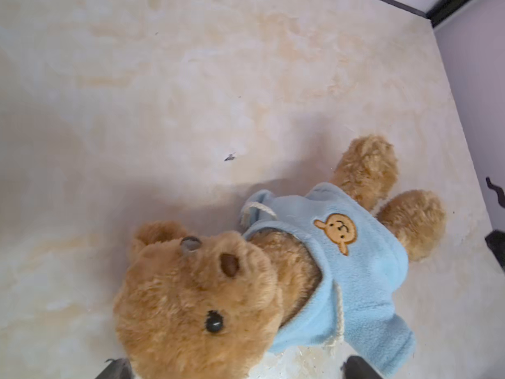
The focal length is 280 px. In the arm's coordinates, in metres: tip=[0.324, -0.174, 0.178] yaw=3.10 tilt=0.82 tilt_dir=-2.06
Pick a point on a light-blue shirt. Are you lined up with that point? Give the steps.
Light-blue shirt: pixel (361, 283)
Spot straight below the gripper: (173, 342)
Gap right in the image ~ 0.156 m
Gap up in the image ~ 0.036 m
Image right, in the arm's axes = (cos(yaw), sin(yaw)) = (cos(3.10), sin(3.10)) = (-0.999, 0.042)
Image up, in the arm's axes = (-sin(yaw), cos(yaw)) = (-0.042, -0.999)
Move = gap right * image right + gap up * image up = 0.156 * (-0.999, 0.042) + 0.036 * (-0.042, -0.999) = (-0.157, -0.029) m
Target = tip + move = (0.324, -0.174) + (-0.157, -0.029) = (0.167, -0.203) m
Distance to move = sqrt((-0.157)**2 + (-0.029)**2) = 0.160 m
Lined up (within 0.02 m)? 0.160 >= 0.02, so no
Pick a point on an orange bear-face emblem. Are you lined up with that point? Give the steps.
Orange bear-face emblem: pixel (336, 231)
Spot straight below the gripper: (173, 342)
Gap right in the image ~ 0.147 m
Gap up in the image ~ 0.078 m
Image right, in the arm's axes = (cos(yaw), sin(yaw)) = (cos(3.10), sin(3.10)) = (-0.999, 0.042)
Image up, in the arm's axes = (-sin(yaw), cos(yaw)) = (-0.042, -0.999)
Move = gap right * image right + gap up * image up = 0.147 * (-0.999, 0.042) + 0.078 * (-0.042, -0.999) = (-0.150, -0.072) m
Target = tip + move = (0.324, -0.174) + (-0.150, -0.072) = (0.174, -0.246) m
Distance to move = sqrt((-0.150)**2 + (-0.072)**2) = 0.166 m
Lined up (within 0.02 m)? 0.166 >= 0.02, so no
